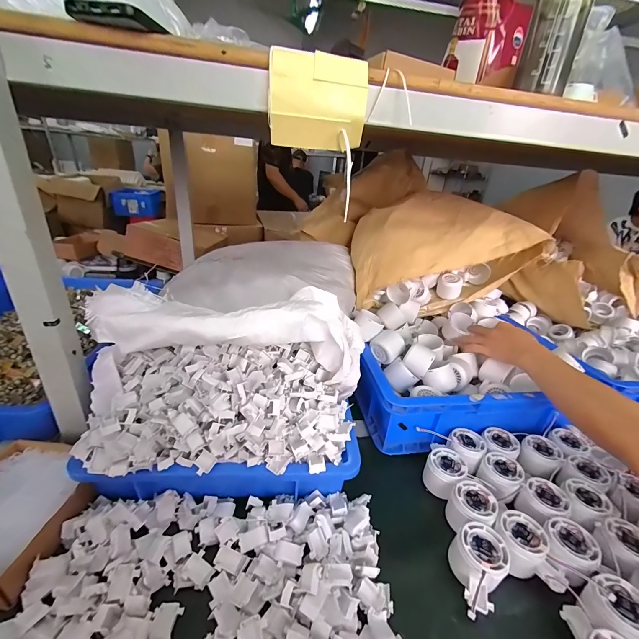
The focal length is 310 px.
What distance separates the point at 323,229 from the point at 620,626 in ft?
3.044

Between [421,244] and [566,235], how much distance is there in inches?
24.91

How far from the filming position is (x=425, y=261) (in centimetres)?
70.6

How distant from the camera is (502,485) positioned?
463 mm

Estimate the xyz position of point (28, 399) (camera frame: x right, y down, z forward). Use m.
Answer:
(-0.498, 0.137, 0.537)

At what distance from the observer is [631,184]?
1847 millimetres

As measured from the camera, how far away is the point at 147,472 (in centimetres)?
38.4

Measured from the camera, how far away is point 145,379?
1.467 feet

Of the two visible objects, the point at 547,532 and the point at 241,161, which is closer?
the point at 547,532

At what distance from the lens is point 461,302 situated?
0.781 m

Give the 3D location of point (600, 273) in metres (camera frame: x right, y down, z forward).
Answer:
(0.834, -0.136, 0.931)

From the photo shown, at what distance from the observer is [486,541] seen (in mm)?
382

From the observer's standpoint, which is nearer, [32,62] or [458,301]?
[32,62]

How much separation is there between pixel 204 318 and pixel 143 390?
149mm

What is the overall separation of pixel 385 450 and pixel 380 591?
0.203 metres

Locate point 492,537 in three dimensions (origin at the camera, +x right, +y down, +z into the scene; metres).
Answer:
(0.212, 0.267, 0.385)

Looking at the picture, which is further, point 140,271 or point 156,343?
point 140,271

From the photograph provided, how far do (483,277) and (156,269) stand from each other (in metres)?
1.135

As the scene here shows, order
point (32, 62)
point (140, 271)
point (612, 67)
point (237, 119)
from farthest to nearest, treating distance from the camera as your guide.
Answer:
point (140, 271), point (237, 119), point (612, 67), point (32, 62)

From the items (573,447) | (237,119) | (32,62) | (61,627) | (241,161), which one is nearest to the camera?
(61,627)

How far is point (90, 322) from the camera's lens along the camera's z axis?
1.386 ft

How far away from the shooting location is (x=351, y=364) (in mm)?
462

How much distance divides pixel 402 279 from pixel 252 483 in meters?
0.494
